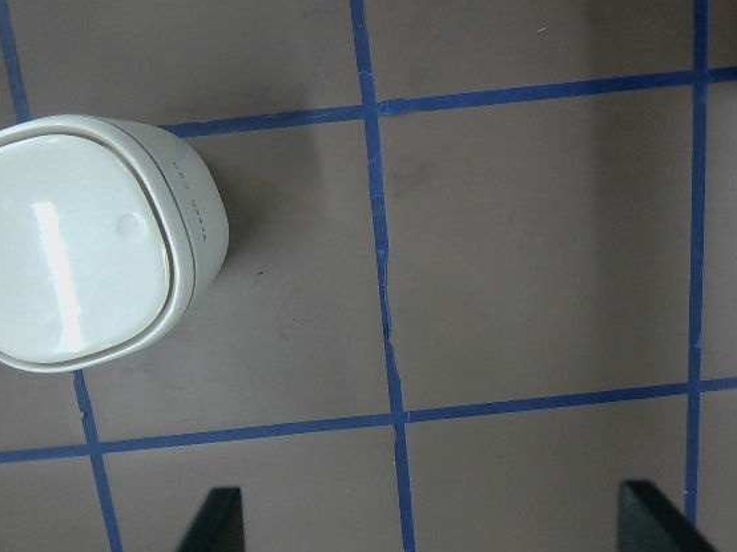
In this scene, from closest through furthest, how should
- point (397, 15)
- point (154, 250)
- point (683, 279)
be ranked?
point (154, 250), point (397, 15), point (683, 279)

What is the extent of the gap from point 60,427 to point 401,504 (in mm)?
282

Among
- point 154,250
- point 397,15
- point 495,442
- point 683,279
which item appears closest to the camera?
point 154,250

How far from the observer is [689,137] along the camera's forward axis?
0.441 metres

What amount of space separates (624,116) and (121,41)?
0.358m

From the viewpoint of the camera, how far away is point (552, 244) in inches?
18.15

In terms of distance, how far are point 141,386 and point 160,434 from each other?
0.043 metres

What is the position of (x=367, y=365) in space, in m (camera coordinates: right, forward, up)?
(0.000, 0.485, -0.070)

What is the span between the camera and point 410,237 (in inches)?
18.11

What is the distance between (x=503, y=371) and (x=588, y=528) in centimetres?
16.4

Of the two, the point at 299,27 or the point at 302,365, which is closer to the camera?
the point at 299,27

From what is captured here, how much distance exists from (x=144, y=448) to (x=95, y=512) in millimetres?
74

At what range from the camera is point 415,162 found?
44.7 cm

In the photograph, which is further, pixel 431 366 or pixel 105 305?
pixel 431 366

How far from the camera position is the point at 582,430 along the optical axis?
0.498m

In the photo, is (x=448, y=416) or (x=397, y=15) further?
(x=448, y=416)

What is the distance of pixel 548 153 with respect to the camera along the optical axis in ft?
1.459

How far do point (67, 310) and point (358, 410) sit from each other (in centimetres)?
24.2

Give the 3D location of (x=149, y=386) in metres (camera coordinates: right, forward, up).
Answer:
(-0.172, 0.489, -0.087)

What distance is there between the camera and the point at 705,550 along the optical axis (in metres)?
0.112

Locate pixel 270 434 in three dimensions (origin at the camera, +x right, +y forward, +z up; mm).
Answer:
(-79, 499, -127)

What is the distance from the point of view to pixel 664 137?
0.441m

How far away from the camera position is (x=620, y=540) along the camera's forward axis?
0.143m
